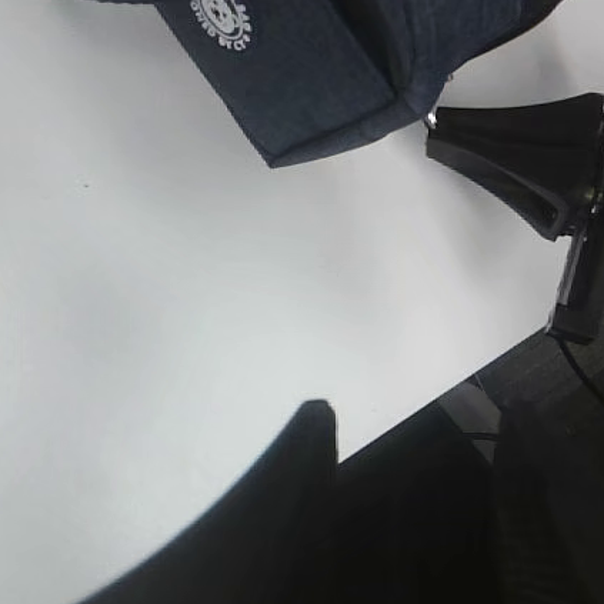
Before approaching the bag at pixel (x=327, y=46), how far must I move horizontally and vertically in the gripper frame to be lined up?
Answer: Go 31mm left and 56mm up.
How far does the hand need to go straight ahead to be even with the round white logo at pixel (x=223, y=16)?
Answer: Something like 192mm.
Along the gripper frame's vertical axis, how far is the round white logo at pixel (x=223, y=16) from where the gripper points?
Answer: Estimate: 65mm up.
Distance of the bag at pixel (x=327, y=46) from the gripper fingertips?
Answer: The gap is 169mm.
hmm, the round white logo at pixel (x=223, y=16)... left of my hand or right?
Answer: Looks like left.
